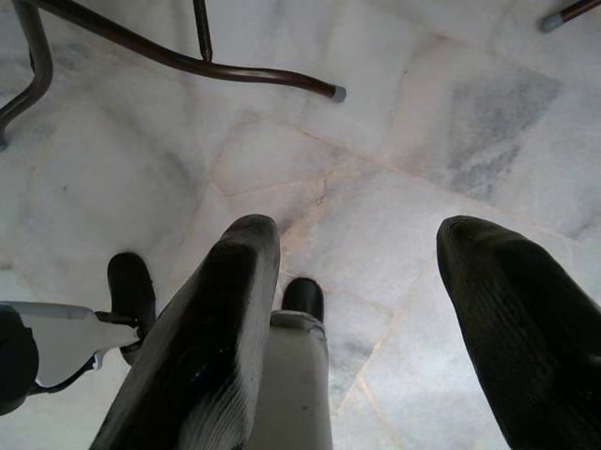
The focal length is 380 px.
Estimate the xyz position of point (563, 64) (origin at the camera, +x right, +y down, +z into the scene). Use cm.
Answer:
(46.3, -27.9, 66.3)

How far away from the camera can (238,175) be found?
67.6cm

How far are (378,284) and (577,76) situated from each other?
1.659 ft

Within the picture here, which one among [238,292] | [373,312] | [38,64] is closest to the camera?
[238,292]

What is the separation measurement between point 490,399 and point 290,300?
56.1 cm

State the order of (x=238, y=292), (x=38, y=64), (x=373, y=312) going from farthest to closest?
(x=373, y=312), (x=38, y=64), (x=238, y=292)

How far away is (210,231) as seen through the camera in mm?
672

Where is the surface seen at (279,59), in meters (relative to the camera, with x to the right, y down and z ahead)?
(-0.039, -0.297, 0.690)

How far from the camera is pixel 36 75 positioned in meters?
0.536

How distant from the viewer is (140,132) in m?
0.694

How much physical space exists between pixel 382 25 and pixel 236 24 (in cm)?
27.0

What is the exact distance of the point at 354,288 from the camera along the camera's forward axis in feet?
2.121

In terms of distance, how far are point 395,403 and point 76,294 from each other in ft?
1.947

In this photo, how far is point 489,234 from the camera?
80 mm

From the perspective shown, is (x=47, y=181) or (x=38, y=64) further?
(x=47, y=181)

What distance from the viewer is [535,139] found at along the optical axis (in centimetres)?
65.4

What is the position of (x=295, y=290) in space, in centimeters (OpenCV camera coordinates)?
(-0.9, 11.5, 63.6)

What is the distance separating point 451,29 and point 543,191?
0.331 metres

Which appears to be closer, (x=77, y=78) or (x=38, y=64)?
(x=38, y=64)

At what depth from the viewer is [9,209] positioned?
2.302ft

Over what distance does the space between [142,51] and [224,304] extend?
519 mm

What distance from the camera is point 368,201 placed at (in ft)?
2.158
